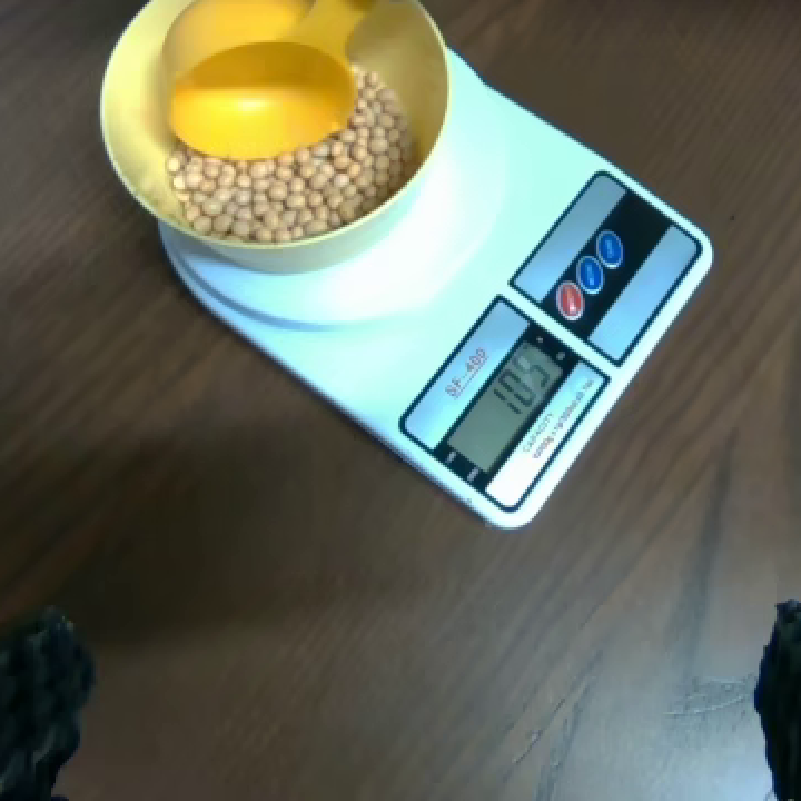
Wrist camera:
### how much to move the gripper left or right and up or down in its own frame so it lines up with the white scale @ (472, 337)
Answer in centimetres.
right by 1.7 cm, then down by 2.9 cm

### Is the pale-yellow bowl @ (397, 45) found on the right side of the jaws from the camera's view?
no

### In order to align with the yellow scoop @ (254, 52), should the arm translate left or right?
left

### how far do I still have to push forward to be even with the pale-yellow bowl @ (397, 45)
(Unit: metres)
0.225 m

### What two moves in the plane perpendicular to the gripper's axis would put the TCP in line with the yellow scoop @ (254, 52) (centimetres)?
left by 6.2 cm, then up by 7.1 cm

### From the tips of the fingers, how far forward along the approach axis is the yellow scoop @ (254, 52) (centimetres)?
21.2 cm

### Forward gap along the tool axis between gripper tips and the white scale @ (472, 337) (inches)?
7.6 in

